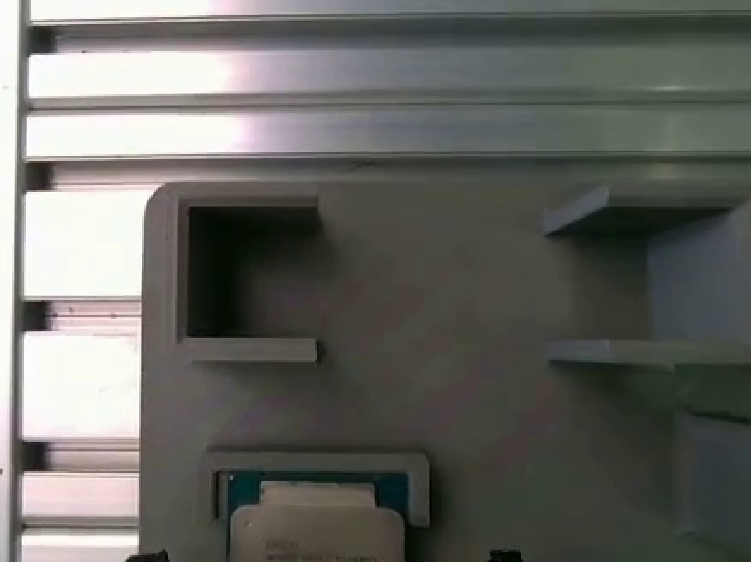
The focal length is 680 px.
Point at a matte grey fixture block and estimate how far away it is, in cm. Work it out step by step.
Pixel: (696, 237)
Edge pixels: (655, 185), (655, 364)
Apparent size = 364 - 185 = 179 px
True size: about 3.8 cm
Depth = focal length * true size / apparent size = 680 * 3.8 / 179 = 14.4 cm
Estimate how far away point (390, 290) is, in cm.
18.2
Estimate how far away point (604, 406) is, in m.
0.178
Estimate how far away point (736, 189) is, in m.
0.142
